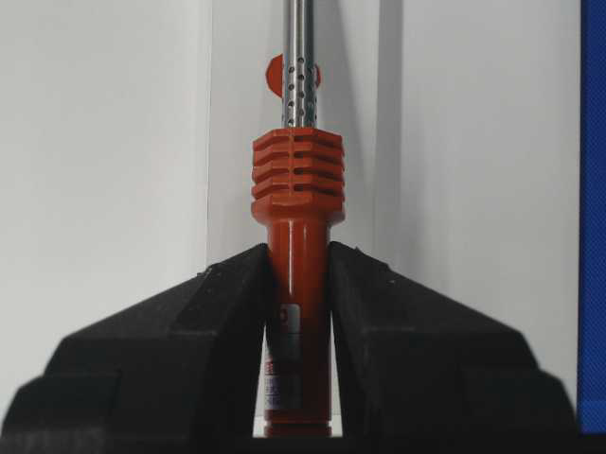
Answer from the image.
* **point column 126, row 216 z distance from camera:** 227 millimeters
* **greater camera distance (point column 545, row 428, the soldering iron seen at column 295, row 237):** The soldering iron seen at column 295, row 237
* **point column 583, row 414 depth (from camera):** 239 millimeters
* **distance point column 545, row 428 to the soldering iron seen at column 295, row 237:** 88 millimeters
